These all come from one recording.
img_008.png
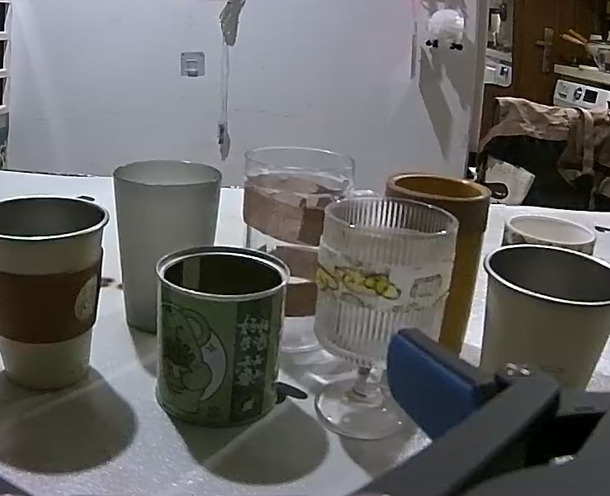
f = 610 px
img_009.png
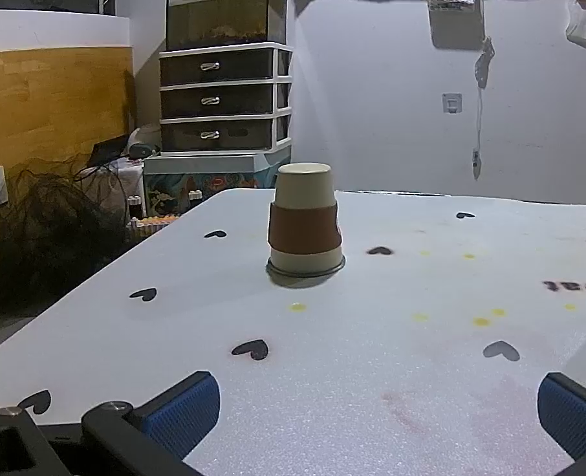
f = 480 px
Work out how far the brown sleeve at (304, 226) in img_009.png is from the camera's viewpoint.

The camera is 0.472 m from the brown sleeve at (304, 226) in img_009.png.

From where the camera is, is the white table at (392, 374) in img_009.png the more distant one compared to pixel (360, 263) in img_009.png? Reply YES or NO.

NO

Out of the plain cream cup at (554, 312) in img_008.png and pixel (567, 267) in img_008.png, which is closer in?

The nearer one is the plain cream cup at (554, 312) in img_008.png.

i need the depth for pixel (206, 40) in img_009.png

About 1.176 m.

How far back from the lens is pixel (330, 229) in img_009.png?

About 0.482 m.

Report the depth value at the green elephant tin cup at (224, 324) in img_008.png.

0.300 m, roughly.

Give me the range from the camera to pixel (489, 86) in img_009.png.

It's about 1.197 m away.

